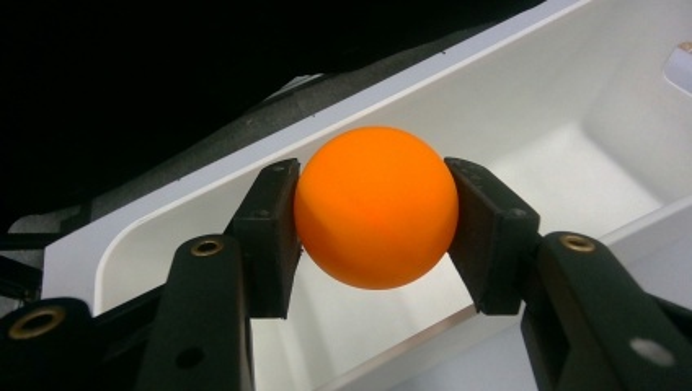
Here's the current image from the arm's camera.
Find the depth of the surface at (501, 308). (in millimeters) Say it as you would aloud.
eighty millimetres
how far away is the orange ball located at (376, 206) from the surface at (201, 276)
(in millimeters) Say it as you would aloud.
thirty-eight millimetres
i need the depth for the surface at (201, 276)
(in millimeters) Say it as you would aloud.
sixty-four millimetres
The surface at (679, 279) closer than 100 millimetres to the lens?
no
